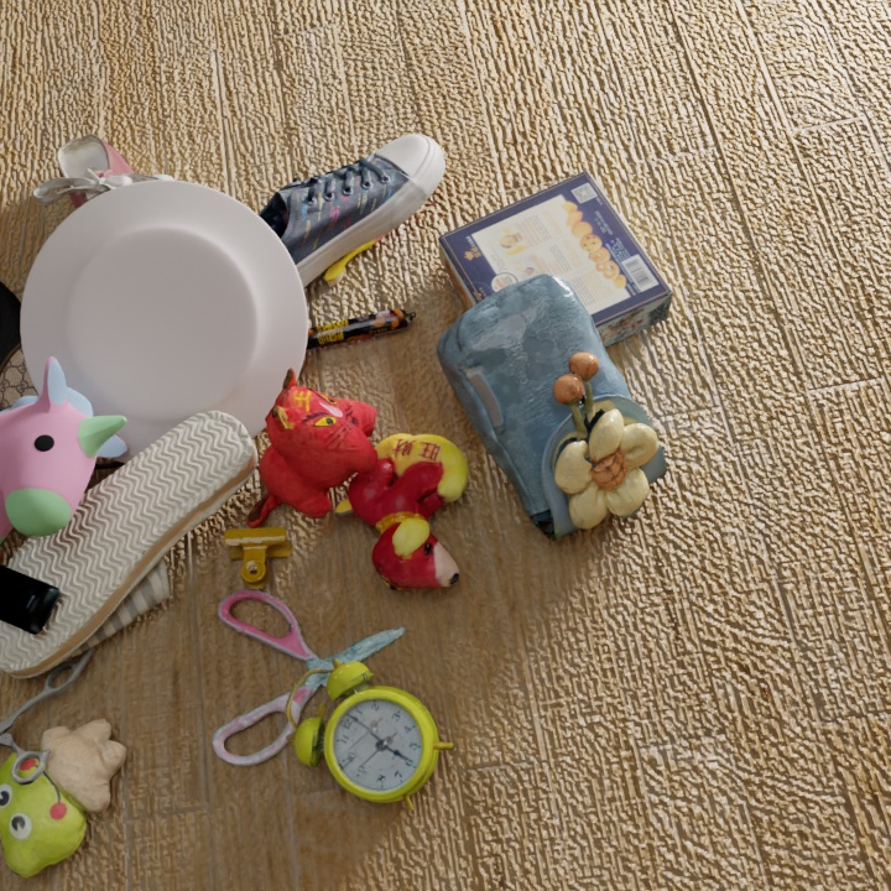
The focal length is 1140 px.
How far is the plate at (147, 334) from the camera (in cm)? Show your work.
Endpoints: (19, 319), (310, 319)
True size ≈ 24.3 cm
Apparent size = 310 − 19 = 291 px
Distance = focal length × true size ÷ apparent size = 1140 × 24.3 ÷ 291 = 95.2 cm
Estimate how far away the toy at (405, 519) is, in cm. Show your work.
Endpoints: (402, 433), (402, 589)
True size ≈ 12.1 cm
Apparent size = 589 − 433 = 156 px
Distance = focal length × true size ÷ apparent size = 1140 × 12.1 ÷ 156 = 88.4 cm
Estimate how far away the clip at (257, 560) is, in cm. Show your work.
Endpoints: (226, 544), (292, 545)
True size ≈ 5.3 cm
Apparent size = √((292 − 226)² + (545 − 544)²) = 66 px
Distance = focal length × true size ÷ apparent size = 1140 × 5.3 ÷ 66 = 91.5 cm
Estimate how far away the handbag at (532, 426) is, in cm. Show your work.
Endpoints: (453, 323), (574, 532)
True size ≈ 18.0 cm
Apparent size = √((574 − 453)² + (532 − 323)²) = 241 px
Distance = focal length × true size ÷ apparent size = 1140 × 18.0 ÷ 241 = 85.1 cm
